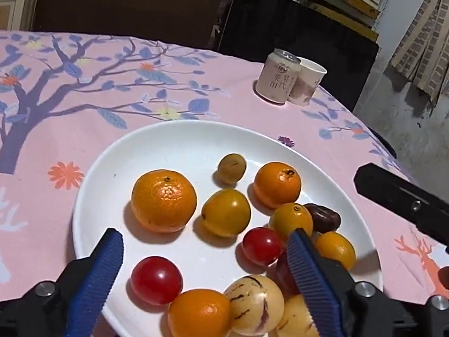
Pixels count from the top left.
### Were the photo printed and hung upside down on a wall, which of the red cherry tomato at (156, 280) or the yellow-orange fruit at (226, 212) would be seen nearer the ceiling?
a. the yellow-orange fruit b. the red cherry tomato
b

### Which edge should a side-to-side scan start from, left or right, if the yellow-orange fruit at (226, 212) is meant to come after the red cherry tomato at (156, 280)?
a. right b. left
b

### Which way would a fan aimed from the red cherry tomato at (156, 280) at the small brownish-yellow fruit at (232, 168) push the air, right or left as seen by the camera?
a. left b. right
b

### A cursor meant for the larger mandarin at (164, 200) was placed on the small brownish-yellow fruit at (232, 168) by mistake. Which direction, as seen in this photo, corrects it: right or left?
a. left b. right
a

